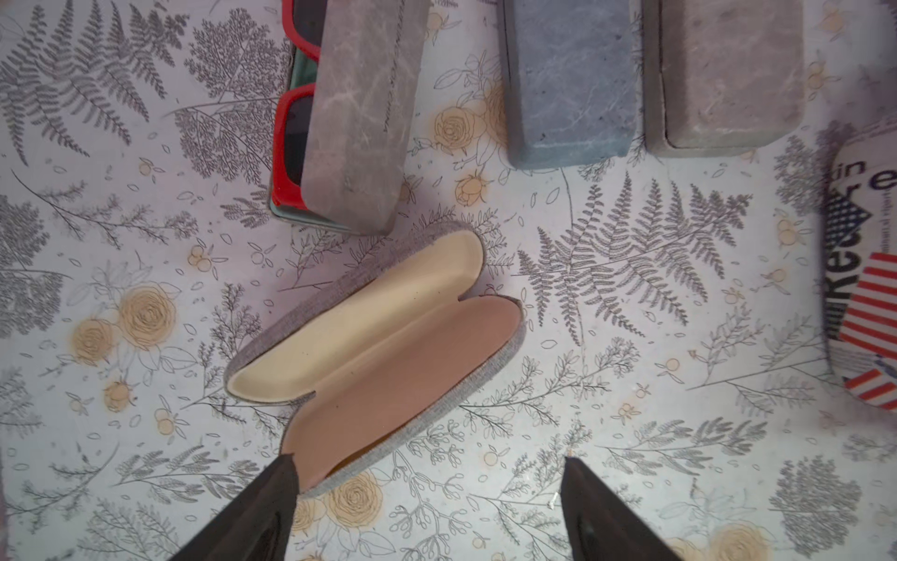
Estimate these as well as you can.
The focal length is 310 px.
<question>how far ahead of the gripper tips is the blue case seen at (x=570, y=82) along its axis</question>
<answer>Around 14.2 centimetres.</answer>
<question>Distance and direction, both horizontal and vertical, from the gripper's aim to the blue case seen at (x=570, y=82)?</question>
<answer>Right by 7.4 centimetres, then up by 10.6 centimetres.</answer>
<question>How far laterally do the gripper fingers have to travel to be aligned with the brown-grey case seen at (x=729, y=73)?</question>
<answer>Right by 16.1 centimetres.</answer>
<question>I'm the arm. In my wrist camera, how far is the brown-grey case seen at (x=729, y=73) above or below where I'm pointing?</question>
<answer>Up by 11.0 centimetres.</answer>
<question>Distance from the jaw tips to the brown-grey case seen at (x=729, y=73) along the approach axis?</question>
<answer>Around 14.3 centimetres.</answer>
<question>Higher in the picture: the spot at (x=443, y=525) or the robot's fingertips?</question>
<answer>The robot's fingertips.</answer>
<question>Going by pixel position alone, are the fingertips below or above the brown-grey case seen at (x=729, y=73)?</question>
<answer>Below.</answer>
